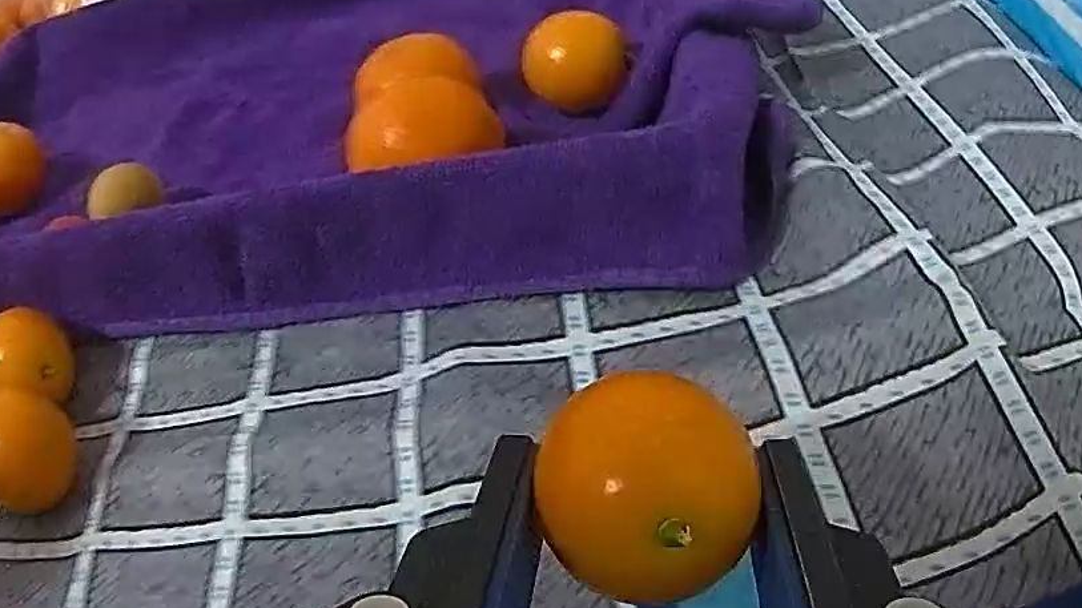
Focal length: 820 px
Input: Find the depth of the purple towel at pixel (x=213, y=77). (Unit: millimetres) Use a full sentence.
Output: The purple towel at pixel (x=213, y=77) has a depth from the camera of 314 mm.
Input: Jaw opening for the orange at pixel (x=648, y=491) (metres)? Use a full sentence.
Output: From the image, the width of the orange at pixel (x=648, y=491) is estimated at 0.03 m.
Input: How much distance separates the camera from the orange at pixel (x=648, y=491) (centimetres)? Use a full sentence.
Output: The estimated depth of the orange at pixel (x=648, y=491) from the camera is 10 cm.
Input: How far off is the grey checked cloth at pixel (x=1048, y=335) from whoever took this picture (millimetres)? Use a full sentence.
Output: The grey checked cloth at pixel (x=1048, y=335) lies at roughly 173 mm from the camera.
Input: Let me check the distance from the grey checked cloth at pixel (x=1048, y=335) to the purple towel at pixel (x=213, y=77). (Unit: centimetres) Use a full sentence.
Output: The distance of the grey checked cloth at pixel (x=1048, y=335) from the purple towel at pixel (x=213, y=77) is about 33 cm.
